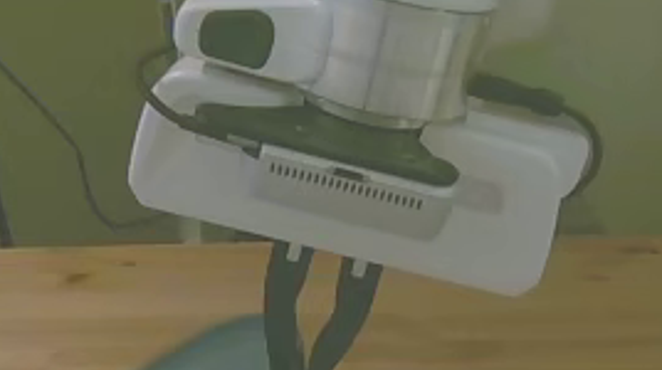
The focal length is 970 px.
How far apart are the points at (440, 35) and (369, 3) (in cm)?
3.2
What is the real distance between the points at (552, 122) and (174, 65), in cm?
16.8
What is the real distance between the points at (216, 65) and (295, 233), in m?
0.090
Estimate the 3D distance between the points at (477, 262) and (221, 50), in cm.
15.1
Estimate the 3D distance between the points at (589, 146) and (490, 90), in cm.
5.2
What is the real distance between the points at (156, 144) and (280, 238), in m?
0.073
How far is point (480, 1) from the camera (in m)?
0.403
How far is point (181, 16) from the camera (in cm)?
40.4
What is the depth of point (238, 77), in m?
0.415
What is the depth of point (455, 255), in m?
0.450
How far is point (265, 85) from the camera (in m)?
0.414
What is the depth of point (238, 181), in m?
0.448
